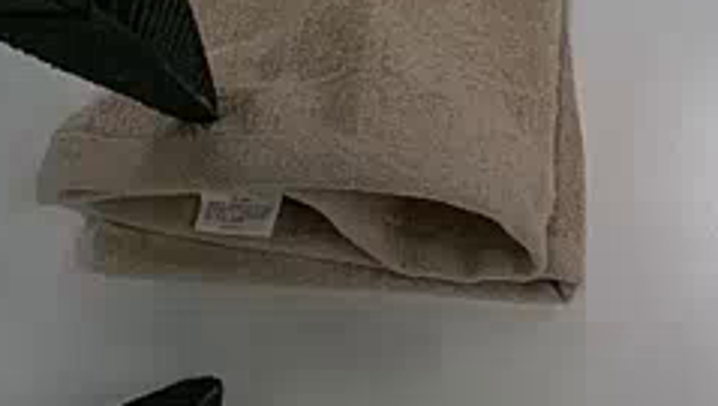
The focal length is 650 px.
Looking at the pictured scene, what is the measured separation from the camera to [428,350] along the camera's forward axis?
0.668ft

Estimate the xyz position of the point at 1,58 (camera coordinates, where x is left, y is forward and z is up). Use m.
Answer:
(0.119, 0.244, 0.048)

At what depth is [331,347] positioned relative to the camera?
0.20 meters

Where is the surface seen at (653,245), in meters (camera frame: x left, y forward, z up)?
(-0.111, 0.233, -0.016)

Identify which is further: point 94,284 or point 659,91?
point 659,91

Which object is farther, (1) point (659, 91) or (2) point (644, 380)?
(1) point (659, 91)

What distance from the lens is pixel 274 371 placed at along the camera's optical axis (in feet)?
0.64

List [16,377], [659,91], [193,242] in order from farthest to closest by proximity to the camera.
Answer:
[659,91] > [193,242] > [16,377]

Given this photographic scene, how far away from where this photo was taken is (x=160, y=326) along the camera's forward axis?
200 mm

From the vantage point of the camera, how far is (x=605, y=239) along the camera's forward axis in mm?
232

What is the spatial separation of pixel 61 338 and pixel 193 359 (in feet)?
0.12

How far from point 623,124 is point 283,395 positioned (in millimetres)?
174

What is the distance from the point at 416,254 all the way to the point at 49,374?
4.26 inches

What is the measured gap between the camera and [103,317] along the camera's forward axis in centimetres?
20.1

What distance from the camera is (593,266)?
225 millimetres

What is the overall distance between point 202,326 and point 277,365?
25mm

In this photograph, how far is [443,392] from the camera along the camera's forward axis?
0.20 meters

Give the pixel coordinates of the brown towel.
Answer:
[389,55]
